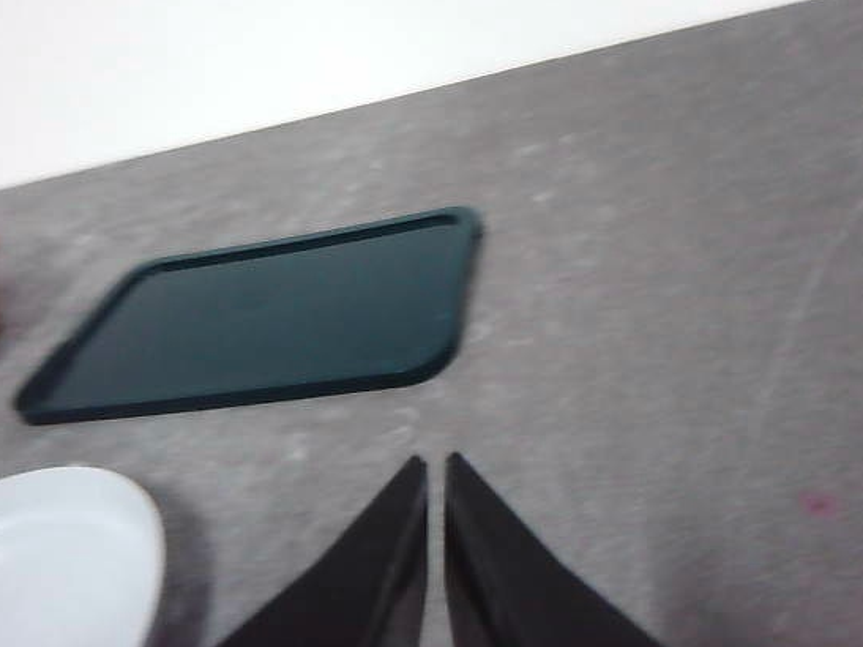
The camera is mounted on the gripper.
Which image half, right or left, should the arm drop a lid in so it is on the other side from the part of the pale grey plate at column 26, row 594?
Right.

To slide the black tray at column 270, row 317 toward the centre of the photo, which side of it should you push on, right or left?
Left.

